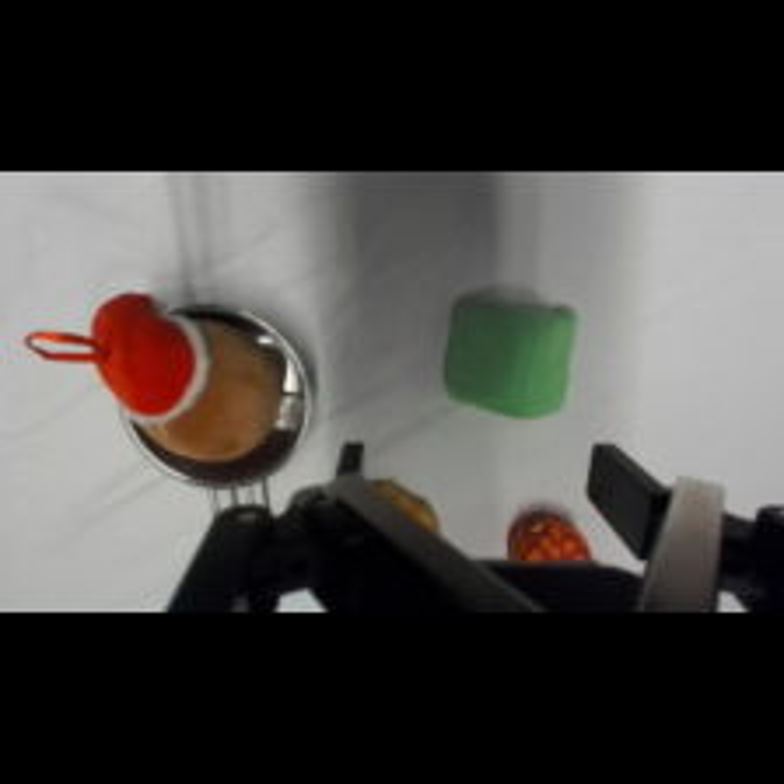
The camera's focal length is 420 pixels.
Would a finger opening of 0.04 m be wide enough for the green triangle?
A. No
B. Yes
A.
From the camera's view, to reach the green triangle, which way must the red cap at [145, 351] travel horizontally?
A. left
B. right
B.
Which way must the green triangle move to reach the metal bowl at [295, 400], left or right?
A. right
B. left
B.
